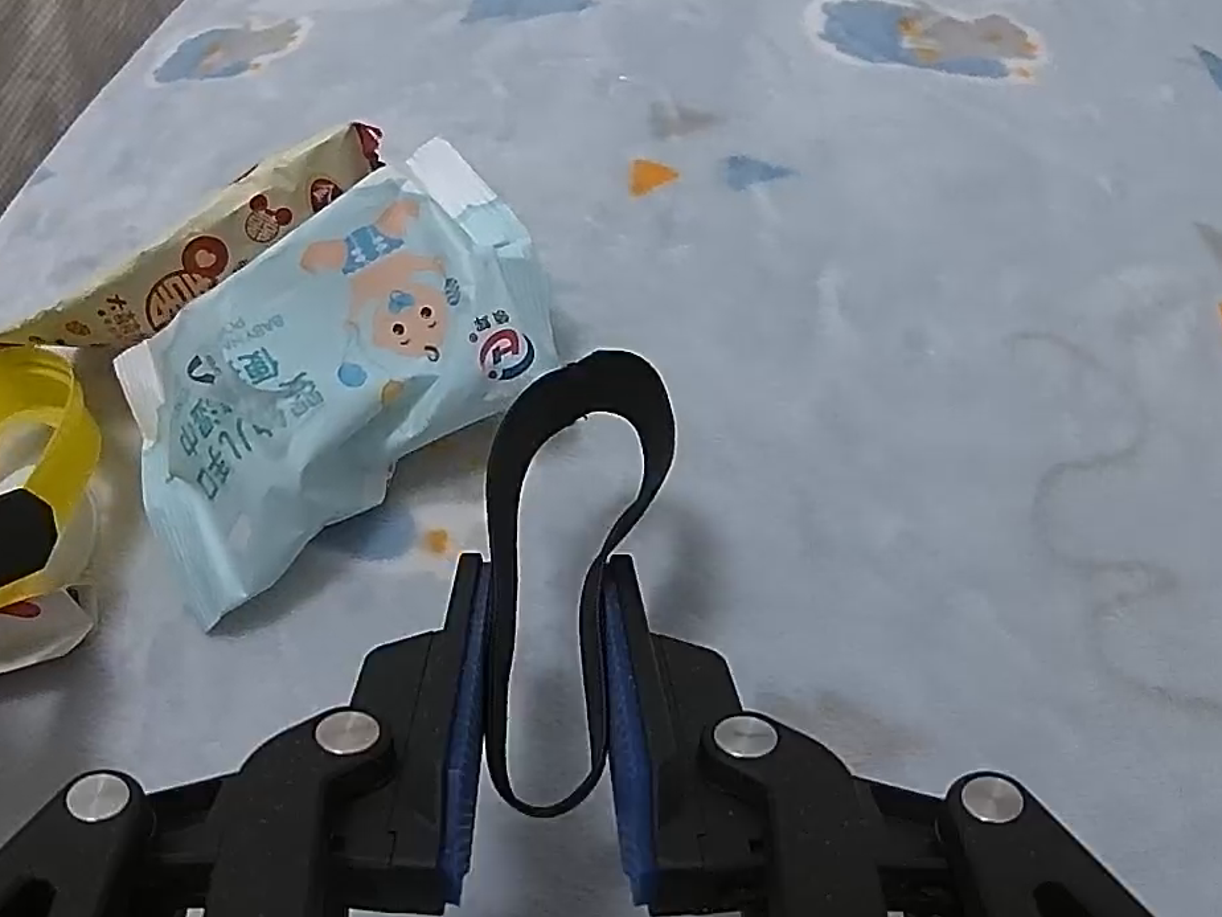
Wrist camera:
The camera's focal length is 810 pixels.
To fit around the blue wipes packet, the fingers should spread 5 centimetres.
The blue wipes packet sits 16 centimetres from the camera.
